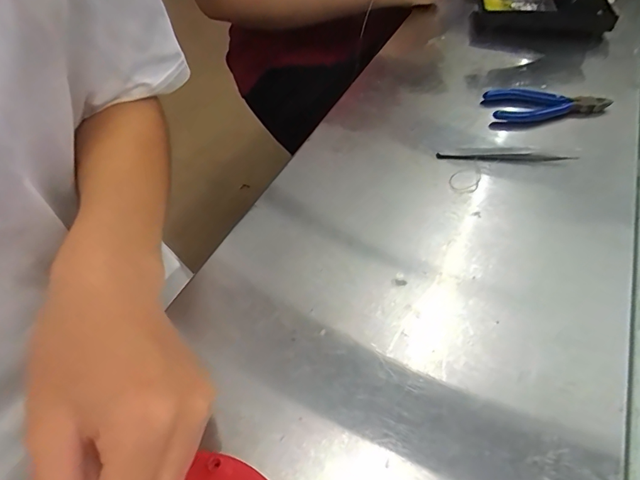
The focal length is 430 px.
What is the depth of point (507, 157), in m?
0.414
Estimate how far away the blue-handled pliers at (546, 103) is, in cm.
46.6
